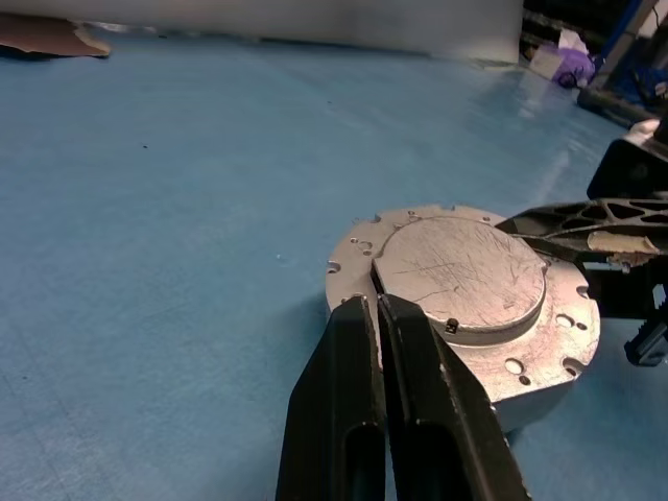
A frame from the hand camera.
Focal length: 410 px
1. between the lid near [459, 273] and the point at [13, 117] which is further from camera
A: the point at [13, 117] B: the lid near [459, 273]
A
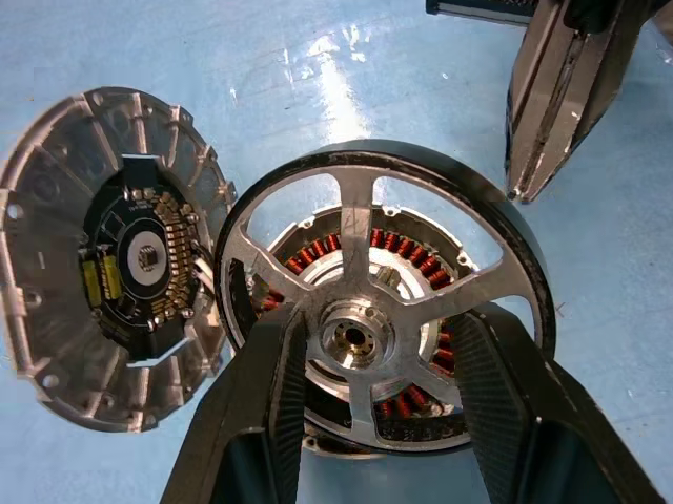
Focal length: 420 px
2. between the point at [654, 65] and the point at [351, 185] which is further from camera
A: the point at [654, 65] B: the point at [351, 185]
A
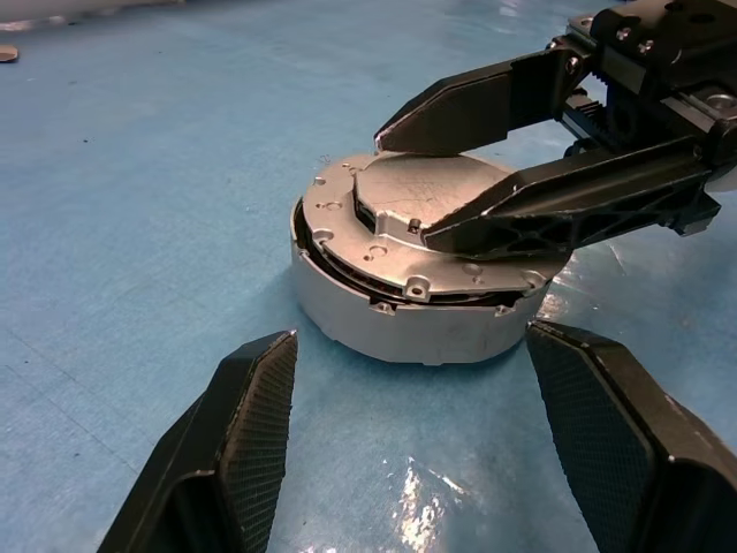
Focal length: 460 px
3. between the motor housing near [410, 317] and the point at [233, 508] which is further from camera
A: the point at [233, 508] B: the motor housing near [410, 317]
B
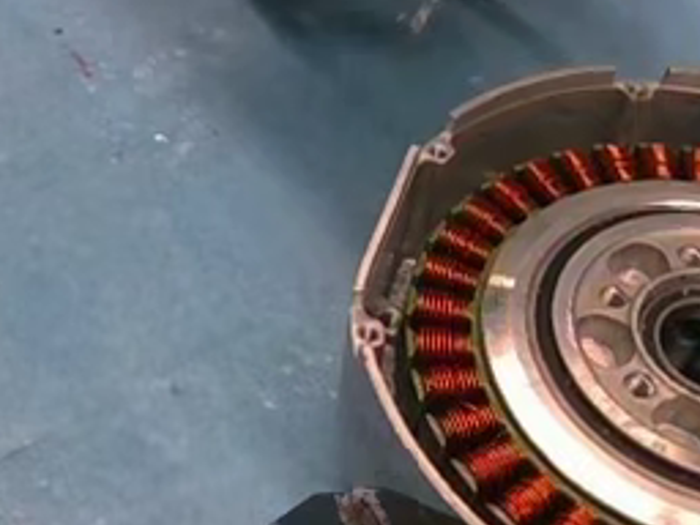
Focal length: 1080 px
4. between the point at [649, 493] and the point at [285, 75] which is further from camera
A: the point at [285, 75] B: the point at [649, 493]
A
